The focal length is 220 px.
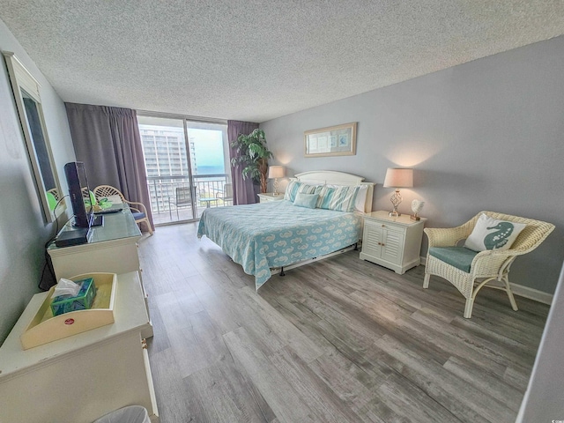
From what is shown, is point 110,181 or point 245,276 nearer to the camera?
point 245,276

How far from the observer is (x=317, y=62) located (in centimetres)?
229

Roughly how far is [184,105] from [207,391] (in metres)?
4.06

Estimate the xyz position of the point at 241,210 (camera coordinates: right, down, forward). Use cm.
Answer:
(-65, -2, 353)

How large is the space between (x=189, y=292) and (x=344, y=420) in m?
1.82

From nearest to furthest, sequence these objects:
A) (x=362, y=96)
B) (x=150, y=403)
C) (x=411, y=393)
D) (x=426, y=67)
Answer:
(x=150, y=403)
(x=411, y=393)
(x=426, y=67)
(x=362, y=96)

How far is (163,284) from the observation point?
2.55m

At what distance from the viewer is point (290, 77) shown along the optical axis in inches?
106

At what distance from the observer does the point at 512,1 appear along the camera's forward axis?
4.71ft

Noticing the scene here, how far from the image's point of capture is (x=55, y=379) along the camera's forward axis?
2.81 feet

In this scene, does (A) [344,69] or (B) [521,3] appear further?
(A) [344,69]

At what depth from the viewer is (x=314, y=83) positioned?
2896mm

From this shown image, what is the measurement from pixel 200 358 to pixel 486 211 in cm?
305

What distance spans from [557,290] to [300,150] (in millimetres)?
4386

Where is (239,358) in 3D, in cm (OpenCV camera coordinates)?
(-30, 104, 156)

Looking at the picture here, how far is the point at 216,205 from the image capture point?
6070mm

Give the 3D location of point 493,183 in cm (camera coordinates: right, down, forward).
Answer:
(221, -29, 231)

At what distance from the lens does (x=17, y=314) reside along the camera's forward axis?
3.36 ft

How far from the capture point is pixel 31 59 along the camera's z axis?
209 centimetres

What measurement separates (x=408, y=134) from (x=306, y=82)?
1.50 m

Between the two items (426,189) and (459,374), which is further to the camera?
(426,189)

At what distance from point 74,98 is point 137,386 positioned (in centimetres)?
433

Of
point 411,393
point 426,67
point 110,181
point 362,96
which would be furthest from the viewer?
point 110,181
